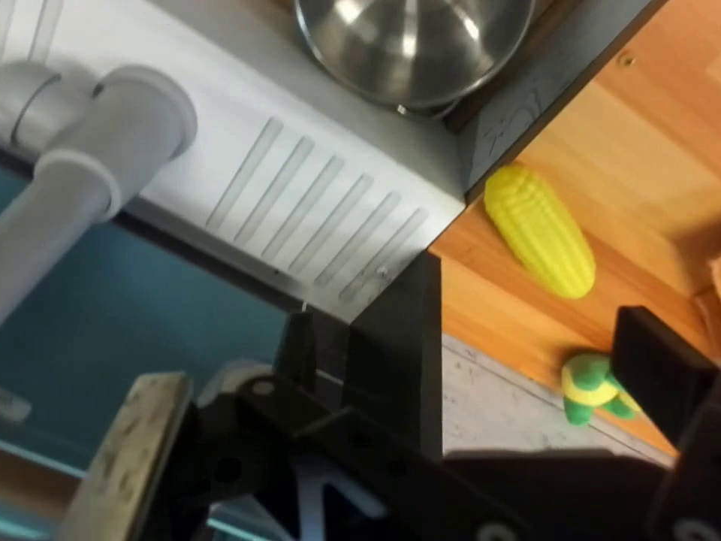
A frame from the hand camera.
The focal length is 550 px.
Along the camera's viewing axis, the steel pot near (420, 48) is 12.0 inches out.
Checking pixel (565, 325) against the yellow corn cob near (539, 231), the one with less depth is the yellow corn cob near (539, 231).
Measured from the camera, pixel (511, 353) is 14.2 inches away.
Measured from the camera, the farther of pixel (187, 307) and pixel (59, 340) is pixel (187, 307).
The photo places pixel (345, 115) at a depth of 11.2 inches.
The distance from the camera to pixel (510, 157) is 11.1 inches.
